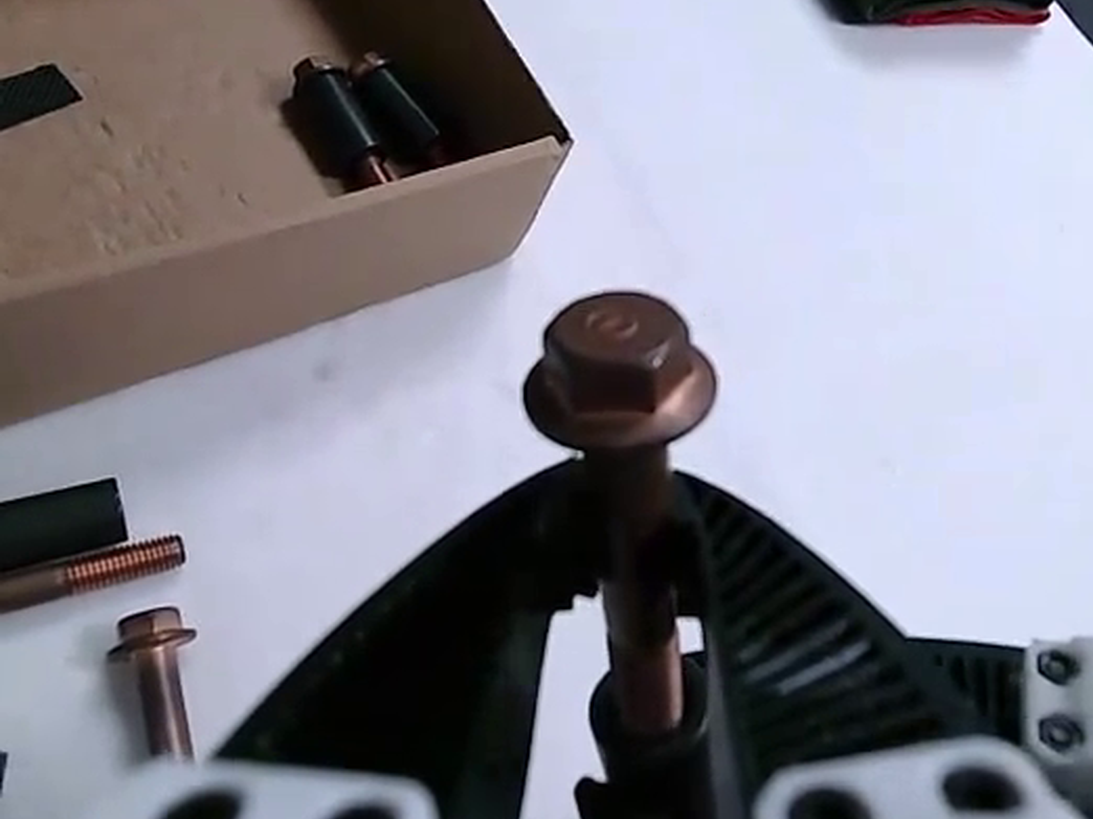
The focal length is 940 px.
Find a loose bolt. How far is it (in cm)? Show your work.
Location: (153, 671)
Edge pixels: (149, 754), (152, 607)
Span in pixels = sqrt((152 - 149)**2 + (754 - 607)**2) = 147 px
Actual span ~ 3.5 cm
Depth = focal length * actual span / span in pixels = 940 * 3.5 / 147 = 22.4 cm
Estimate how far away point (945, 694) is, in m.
0.09
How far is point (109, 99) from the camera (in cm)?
32.1
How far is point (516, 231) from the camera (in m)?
0.34
